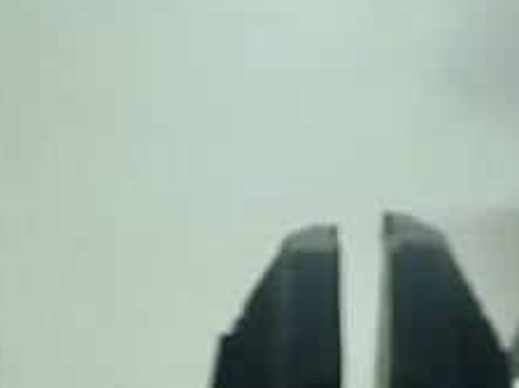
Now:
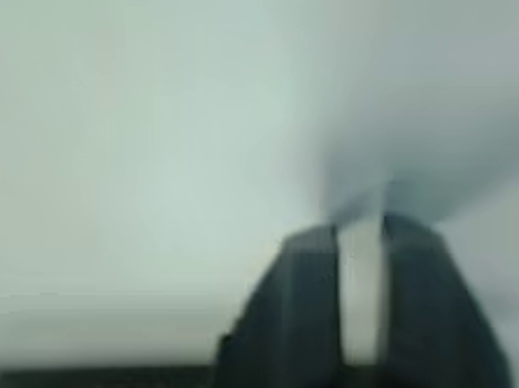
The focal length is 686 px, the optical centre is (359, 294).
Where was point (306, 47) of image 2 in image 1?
out of view
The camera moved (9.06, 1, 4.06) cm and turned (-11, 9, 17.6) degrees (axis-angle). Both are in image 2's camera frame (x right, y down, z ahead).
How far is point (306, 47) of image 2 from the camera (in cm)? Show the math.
Same point in image 1: out of view, so can't triangulate
Estimated depth ≈ 10.7 cm
